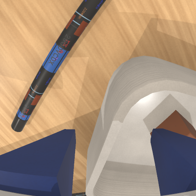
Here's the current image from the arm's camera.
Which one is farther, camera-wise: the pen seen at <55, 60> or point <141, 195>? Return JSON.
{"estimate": "point <141, 195>"}
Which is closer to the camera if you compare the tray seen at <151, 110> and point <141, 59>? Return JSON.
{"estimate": "point <141, 59>"}
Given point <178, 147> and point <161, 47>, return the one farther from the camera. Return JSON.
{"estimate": "point <161, 47>"}
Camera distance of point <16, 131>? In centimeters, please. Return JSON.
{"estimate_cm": 12.0}
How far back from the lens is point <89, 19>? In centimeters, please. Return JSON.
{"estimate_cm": 8.6}
